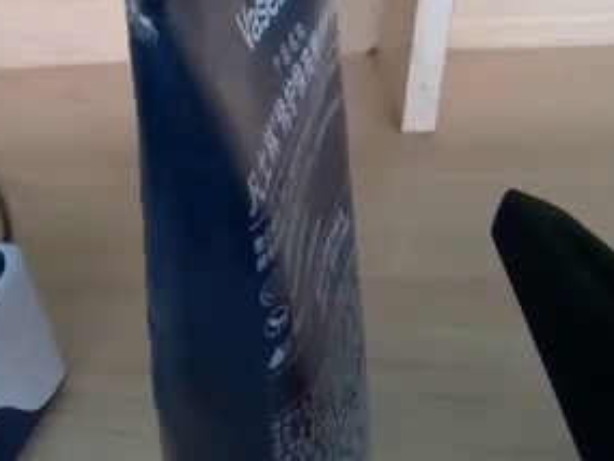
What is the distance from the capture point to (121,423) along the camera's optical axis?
10.13 inches

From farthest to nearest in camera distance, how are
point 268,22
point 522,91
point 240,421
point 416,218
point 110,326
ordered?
point 522,91 → point 416,218 → point 110,326 → point 240,421 → point 268,22

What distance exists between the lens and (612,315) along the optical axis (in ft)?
0.328

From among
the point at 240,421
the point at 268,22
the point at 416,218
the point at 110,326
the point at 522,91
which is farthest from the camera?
the point at 522,91

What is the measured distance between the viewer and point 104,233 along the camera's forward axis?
0.346 metres

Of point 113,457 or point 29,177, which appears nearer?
point 113,457

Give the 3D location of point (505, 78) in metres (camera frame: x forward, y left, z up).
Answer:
(0.451, -0.114, 0.089)

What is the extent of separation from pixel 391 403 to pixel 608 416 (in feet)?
0.586

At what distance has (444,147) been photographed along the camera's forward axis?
0.403 metres

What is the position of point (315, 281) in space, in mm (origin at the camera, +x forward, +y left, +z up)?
(116, -1, -8)

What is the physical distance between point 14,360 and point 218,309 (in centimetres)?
16.0

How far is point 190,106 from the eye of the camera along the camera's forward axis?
0.078 m

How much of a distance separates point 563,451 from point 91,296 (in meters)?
0.195

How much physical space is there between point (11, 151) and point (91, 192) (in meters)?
0.076

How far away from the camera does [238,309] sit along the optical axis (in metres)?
0.099

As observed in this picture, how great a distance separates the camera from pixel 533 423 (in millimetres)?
269

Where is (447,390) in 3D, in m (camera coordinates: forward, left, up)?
(0.278, -0.050, -0.060)

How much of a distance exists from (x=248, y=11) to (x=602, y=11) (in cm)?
41.3

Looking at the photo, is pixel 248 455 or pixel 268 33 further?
pixel 248 455

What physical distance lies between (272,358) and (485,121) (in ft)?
1.106

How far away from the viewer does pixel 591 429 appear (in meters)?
0.103

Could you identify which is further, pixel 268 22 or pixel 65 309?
pixel 65 309

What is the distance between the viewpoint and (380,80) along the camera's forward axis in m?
0.461
